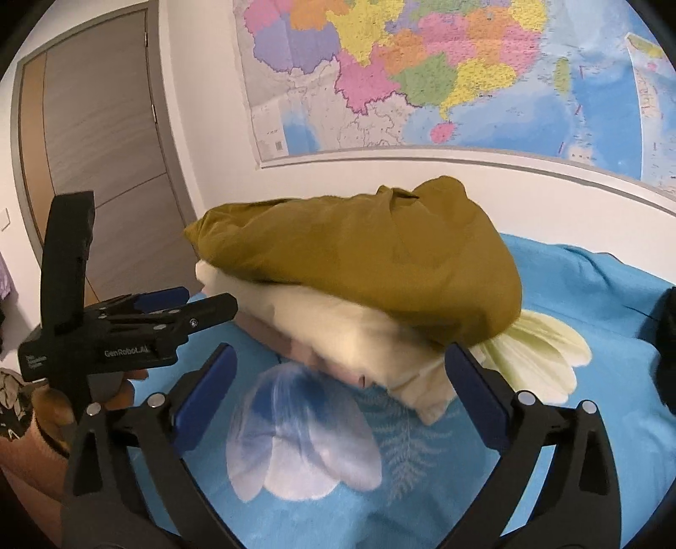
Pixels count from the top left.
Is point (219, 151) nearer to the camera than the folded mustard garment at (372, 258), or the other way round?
the folded mustard garment at (372, 258)
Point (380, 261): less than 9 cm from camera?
no
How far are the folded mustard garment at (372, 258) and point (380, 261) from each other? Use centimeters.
0.7 cm
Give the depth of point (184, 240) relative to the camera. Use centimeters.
114.1 cm
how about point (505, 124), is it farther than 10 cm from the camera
yes
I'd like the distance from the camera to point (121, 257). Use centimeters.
90.2 cm
